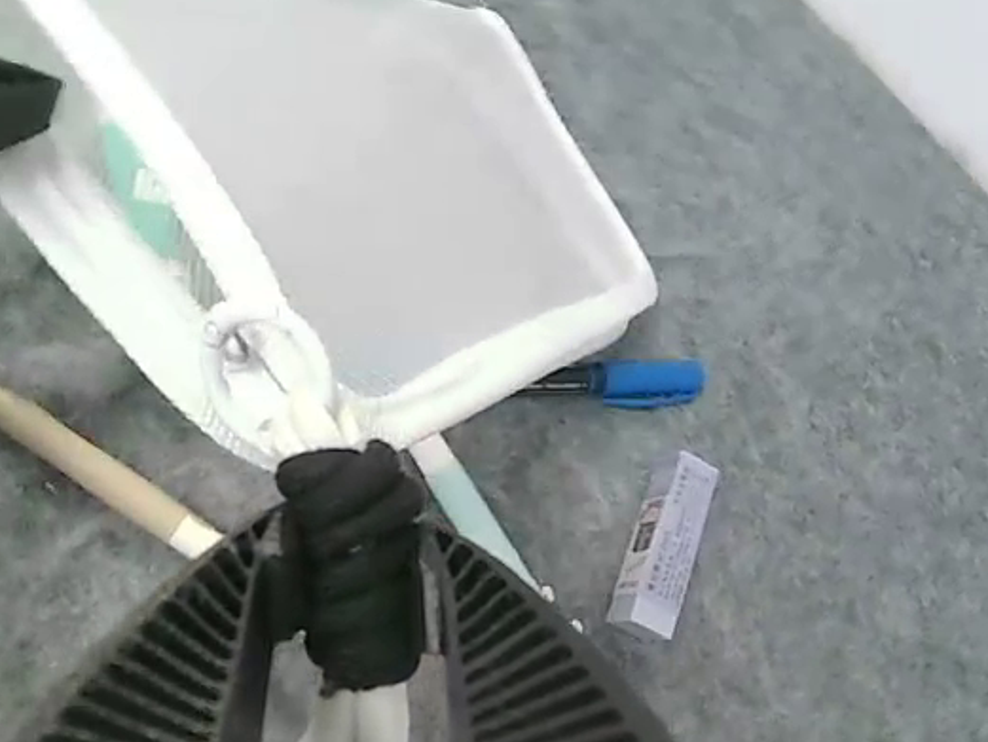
**To grasp the small wrapped eraser, what opening width is needed? Round it. Reply in plain English.**
Close to 2 cm.

**length the small wrapped eraser please
Round it. Reply in plain English.**
6 cm, roughly.

**Using depth, how far is the blue pen at [636, 384] from the pale slim stick at [459, 492]? Round it. Reply in plain English.**
Around 8 cm.

